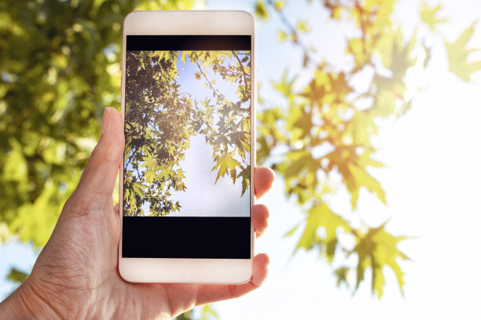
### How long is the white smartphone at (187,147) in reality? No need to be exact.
I'd put the white smartphone at (187,147) at 148 millimetres.

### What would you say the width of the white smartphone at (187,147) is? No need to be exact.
About 69 millimetres.

